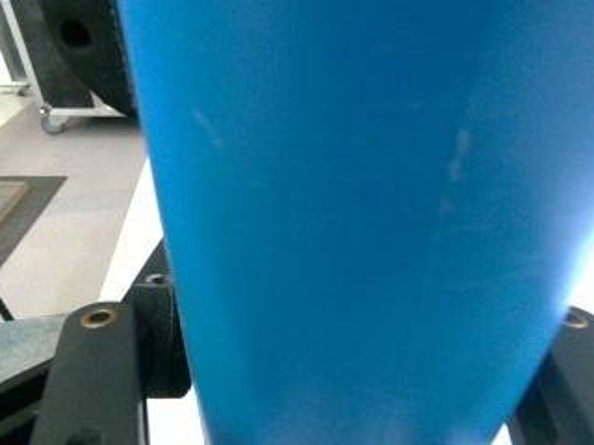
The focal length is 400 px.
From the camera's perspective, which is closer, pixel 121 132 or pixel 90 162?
pixel 90 162

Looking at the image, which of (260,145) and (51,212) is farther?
(51,212)

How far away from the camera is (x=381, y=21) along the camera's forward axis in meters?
0.03

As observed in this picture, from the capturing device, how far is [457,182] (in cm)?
4.0

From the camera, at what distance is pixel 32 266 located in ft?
3.56

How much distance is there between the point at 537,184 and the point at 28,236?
4.687 ft

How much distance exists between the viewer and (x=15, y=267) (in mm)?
1075

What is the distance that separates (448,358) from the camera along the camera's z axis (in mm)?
55

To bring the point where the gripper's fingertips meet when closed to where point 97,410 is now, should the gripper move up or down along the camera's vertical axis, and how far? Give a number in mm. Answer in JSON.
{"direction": "down", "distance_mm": 19}

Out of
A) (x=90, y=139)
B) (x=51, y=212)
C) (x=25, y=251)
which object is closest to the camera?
(x=25, y=251)

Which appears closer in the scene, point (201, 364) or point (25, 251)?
point (201, 364)

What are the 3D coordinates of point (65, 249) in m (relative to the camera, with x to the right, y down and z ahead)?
(-0.689, 0.080, 1.152)

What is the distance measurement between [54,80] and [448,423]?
2.05m

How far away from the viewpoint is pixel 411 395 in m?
0.06

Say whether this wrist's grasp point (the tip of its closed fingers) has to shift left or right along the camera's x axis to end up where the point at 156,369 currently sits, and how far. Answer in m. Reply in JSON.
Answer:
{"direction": "left", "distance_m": 0.028}

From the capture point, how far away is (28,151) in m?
1.62

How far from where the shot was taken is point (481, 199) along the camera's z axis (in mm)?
41

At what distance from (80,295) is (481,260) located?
1147 mm

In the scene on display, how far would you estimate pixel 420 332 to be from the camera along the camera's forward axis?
0.05m

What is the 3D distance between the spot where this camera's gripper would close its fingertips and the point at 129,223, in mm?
210

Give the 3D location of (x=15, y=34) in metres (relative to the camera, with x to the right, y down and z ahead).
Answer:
(-1.165, -0.782, 1.578)

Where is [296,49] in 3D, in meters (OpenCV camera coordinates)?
(0.000, -0.014, 0.033)

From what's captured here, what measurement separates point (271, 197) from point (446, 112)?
18mm

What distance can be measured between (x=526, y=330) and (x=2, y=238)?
1457mm

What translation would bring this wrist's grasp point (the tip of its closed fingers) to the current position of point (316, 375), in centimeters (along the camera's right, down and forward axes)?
(0.2, 1.5, -5.7)

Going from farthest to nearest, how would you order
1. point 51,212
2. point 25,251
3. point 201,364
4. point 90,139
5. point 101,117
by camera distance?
point 101,117
point 90,139
point 51,212
point 25,251
point 201,364
